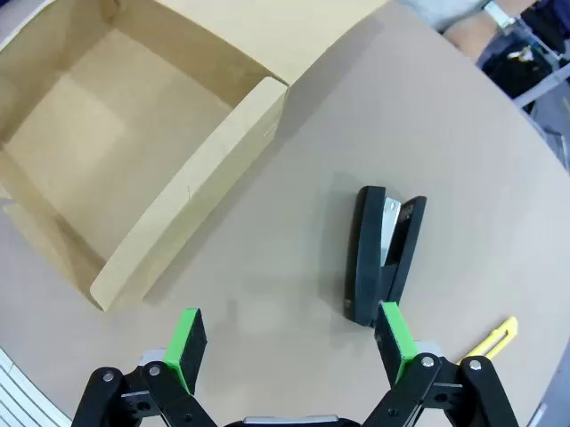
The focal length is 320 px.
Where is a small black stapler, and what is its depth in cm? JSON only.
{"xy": [383, 253], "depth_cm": 25.5}
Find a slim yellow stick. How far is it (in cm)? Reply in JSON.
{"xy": [494, 338], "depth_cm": 27.8}
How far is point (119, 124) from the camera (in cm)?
26.0
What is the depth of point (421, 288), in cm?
28.0
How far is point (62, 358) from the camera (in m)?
0.221
